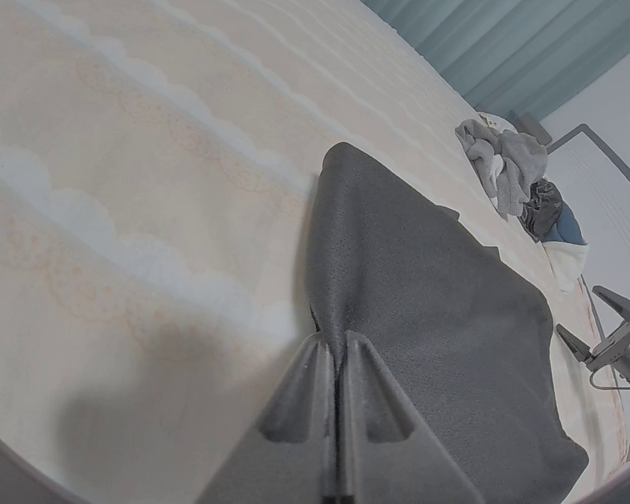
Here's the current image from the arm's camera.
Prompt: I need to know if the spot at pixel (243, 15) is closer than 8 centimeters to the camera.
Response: no

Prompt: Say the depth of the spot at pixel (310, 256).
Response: Roughly 11.9 centimeters.

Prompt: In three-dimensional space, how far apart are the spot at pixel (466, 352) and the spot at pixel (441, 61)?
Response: Around 155.4 centimeters.

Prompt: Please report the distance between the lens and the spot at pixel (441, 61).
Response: Somewhere near 111.6 centimeters.

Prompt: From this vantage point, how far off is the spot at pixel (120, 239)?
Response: It's about 8.0 centimeters away.

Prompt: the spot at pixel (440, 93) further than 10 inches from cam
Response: yes

